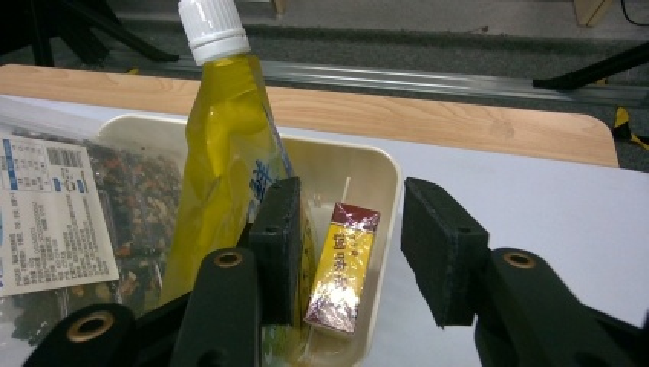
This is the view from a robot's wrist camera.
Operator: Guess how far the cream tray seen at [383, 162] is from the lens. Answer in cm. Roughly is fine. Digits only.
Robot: 22
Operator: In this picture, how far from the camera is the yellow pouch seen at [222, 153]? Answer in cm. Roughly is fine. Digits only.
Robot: 8
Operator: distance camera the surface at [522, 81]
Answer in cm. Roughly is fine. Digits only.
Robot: 108
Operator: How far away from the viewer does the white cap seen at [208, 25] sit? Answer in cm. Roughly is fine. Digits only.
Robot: 11
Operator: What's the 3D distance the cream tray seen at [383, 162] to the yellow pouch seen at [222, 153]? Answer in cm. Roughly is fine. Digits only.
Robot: 15
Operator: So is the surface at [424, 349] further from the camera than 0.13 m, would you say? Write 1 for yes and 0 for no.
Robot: 1
